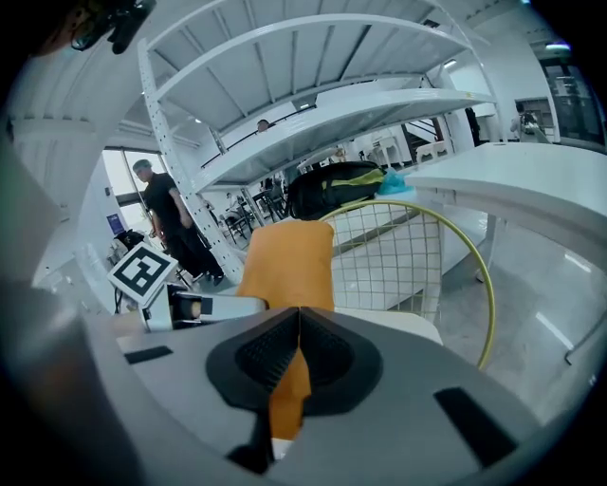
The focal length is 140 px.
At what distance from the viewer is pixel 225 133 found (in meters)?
0.792

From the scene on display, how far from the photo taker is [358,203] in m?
0.358

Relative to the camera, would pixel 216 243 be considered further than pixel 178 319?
Yes

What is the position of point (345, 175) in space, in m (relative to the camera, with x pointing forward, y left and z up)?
(0.542, -0.173, 0.264)

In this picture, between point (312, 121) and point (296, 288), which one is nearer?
point (296, 288)

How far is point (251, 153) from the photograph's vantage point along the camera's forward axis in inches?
13.83

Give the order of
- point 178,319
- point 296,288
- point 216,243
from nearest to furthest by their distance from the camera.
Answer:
point 178,319, point 296,288, point 216,243

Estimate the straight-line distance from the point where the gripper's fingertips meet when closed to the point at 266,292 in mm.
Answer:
89

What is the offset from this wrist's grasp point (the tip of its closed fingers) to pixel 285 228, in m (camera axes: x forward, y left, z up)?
(0.129, 0.023, 0.073)

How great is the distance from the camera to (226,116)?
65.9cm

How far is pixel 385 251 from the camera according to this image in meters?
0.352

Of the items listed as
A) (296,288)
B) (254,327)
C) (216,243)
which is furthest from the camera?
(216,243)

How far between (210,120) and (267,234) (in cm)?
92.4

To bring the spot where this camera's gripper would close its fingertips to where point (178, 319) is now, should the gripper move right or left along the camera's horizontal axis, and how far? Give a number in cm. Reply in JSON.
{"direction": "left", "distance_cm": 12.3}

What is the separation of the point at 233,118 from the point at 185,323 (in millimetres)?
1139

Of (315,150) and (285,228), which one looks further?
(315,150)

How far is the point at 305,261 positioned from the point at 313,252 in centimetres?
1.9

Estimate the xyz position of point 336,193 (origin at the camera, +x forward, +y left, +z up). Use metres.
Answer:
(0.539, -0.130, 0.184)

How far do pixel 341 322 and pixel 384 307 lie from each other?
390 millimetres

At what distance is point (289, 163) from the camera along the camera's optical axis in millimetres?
884

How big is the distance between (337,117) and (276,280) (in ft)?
1.495

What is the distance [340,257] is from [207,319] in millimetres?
382

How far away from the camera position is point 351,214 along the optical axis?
1.299 ft

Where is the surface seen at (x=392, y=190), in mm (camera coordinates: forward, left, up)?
(527, -373, 208)

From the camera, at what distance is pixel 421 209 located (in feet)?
0.814

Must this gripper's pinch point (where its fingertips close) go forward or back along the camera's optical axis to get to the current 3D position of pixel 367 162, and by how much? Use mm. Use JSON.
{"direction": "forward", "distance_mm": 406}

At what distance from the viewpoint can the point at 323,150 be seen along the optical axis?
87.5 cm
